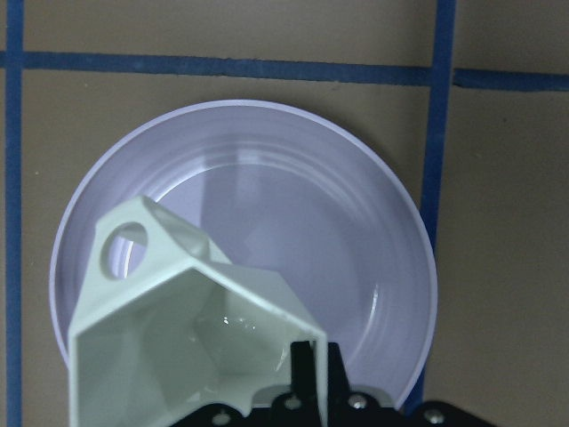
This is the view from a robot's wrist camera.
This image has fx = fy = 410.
Compute the depth of the plate near (356,205) in camera coordinates. I need it in inches. Roughly is fine.

9 inches

Give the pixel coordinates of the cup.

(179,311)

